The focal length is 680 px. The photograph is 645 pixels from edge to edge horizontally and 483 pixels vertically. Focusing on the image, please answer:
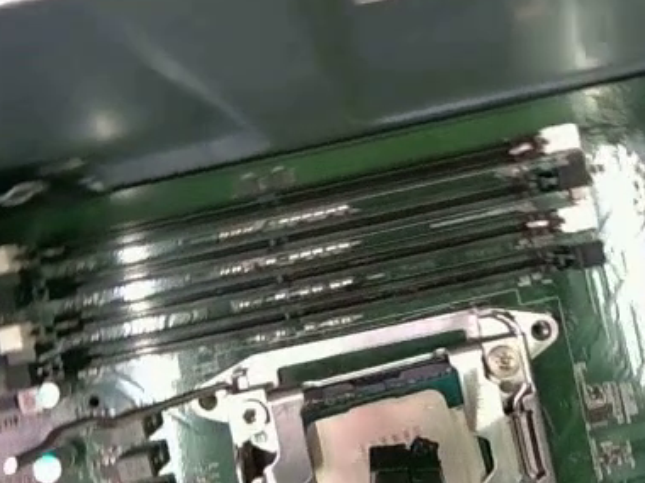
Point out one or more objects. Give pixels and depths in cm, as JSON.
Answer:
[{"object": "cpu", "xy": [365, 424], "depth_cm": 18.1}]

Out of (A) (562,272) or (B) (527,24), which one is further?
(A) (562,272)

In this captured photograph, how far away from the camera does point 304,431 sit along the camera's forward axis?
0.182m

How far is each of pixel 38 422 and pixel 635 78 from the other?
0.193m

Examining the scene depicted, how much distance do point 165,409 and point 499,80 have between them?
4.97 inches

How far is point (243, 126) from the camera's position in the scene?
152 millimetres

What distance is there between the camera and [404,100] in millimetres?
159

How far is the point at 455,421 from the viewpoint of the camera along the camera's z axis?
179 millimetres

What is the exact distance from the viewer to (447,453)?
17.9cm

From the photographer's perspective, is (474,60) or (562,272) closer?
(474,60)

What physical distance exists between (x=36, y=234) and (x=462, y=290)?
4.73 inches

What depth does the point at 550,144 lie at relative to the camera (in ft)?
0.546

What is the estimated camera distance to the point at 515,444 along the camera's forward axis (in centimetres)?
18.0

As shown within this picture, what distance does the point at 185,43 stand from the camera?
0.092 metres

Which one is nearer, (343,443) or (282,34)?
(282,34)

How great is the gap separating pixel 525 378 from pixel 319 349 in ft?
0.184

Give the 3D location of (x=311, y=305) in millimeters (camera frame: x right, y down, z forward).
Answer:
(-3, 18, 187)

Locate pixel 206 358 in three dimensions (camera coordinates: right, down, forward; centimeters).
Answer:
(-3.2, 3.2, 19.2)
